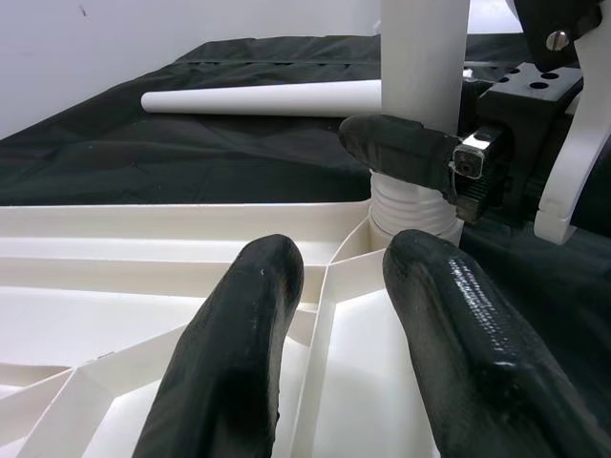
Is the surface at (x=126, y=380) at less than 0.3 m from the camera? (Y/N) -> Y.
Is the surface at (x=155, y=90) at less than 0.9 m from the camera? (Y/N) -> Y.
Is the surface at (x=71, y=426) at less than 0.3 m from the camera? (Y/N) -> Y.
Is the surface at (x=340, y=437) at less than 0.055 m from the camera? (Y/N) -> N.
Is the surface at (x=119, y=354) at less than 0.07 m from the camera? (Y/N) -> N.
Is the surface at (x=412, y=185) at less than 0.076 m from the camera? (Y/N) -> N.
